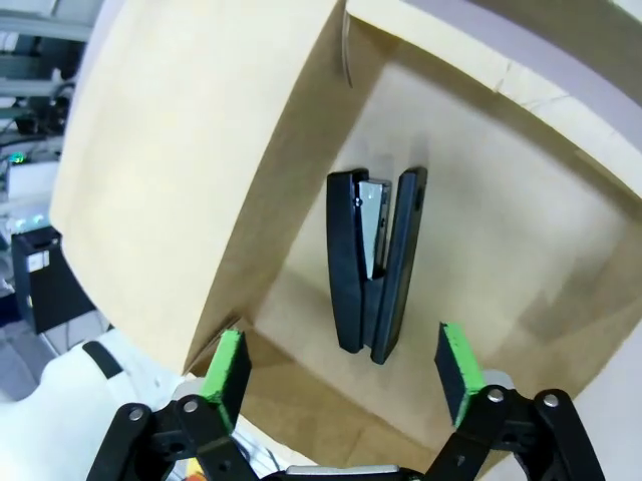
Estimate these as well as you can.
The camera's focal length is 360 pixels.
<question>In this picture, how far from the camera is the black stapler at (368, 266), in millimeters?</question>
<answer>Approximately 213 mm</answer>
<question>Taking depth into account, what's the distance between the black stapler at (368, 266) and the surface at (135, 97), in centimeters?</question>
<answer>Approximately 17.4 cm</answer>
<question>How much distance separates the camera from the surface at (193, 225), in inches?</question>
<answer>Approximately 7.1 in</answer>
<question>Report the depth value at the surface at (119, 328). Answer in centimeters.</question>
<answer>Approximately 22.5 cm</answer>
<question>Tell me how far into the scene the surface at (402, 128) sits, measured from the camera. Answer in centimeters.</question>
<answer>Approximately 20.7 cm</answer>
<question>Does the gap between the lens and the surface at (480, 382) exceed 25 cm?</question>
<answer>No</answer>
